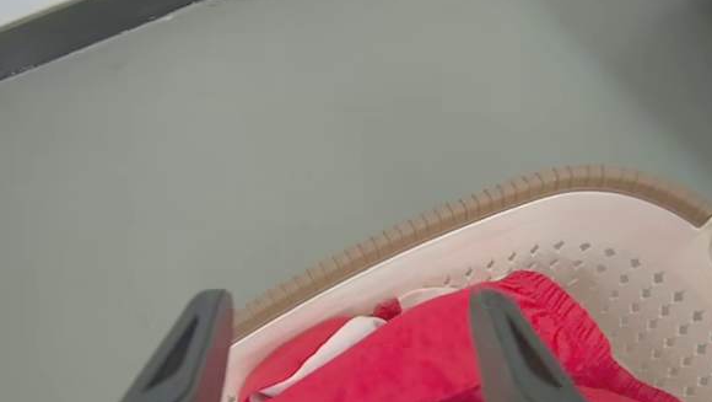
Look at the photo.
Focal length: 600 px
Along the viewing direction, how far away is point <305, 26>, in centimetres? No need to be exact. Somewhere near 61 cm.
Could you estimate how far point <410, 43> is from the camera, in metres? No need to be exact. I'd estimate 0.58 m.
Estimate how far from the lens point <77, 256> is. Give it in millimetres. 480 mm or so.
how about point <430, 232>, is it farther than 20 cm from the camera Yep
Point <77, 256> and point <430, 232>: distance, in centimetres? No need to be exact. roughly 33 cm
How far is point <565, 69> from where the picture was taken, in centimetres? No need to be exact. About 55 cm from the camera.
